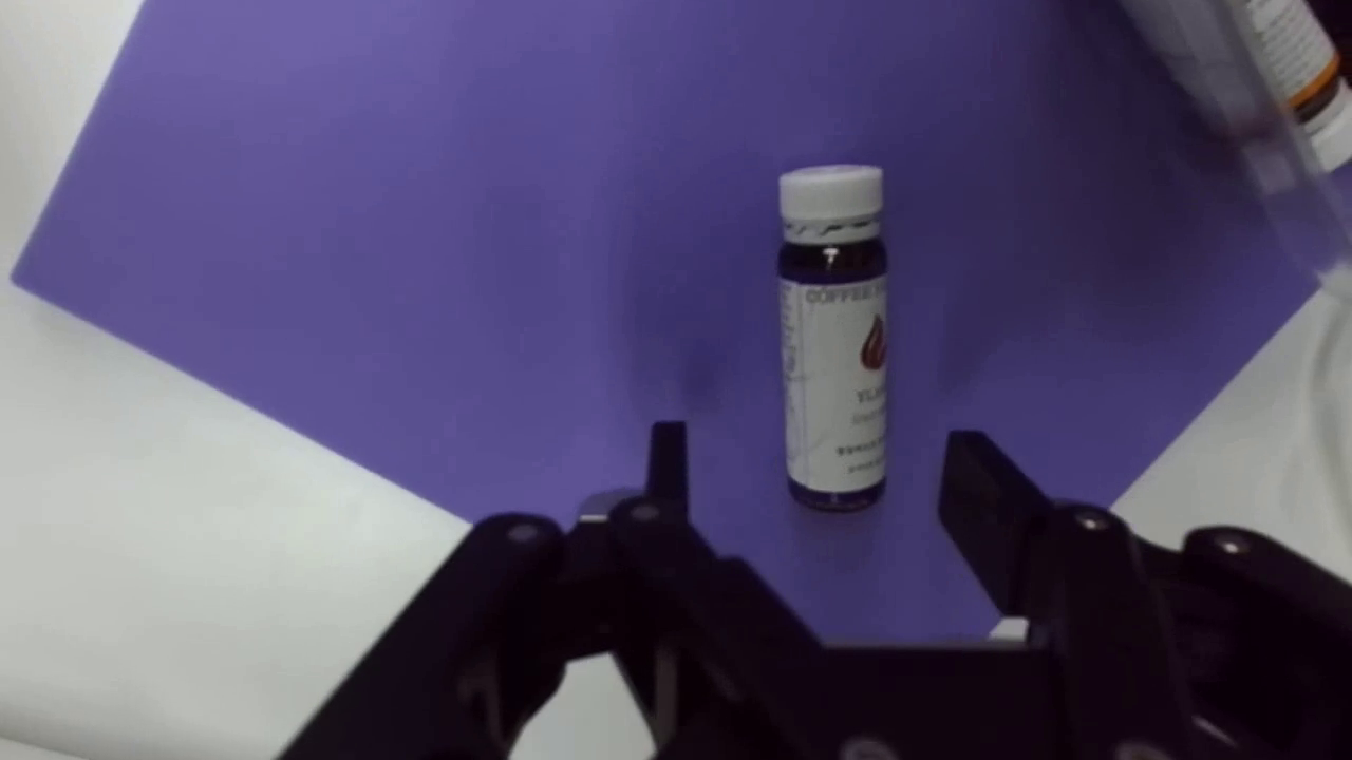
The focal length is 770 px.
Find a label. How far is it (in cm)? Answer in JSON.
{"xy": [829, 421], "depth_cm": 18.1}
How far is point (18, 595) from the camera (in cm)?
19.3
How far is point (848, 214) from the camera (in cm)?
16.4
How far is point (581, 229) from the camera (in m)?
0.18
